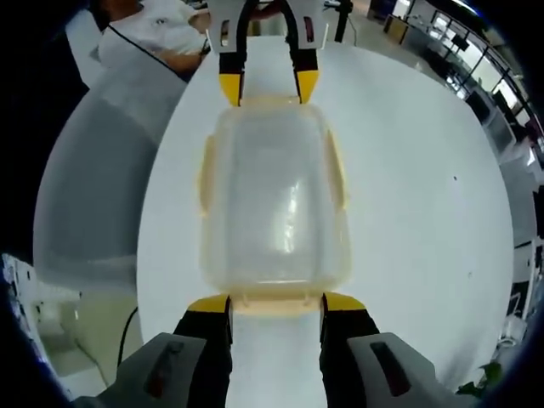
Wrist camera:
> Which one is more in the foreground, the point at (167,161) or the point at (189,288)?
The point at (189,288), by the look of it.
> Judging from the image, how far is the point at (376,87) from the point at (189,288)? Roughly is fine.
52 centimetres or so.
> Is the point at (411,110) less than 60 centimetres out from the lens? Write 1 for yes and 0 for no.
1
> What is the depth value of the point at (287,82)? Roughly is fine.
29 centimetres from the camera.
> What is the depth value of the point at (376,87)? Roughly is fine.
It's 29 centimetres away.
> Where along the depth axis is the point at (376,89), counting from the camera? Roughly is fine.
Its depth is about 29 centimetres.
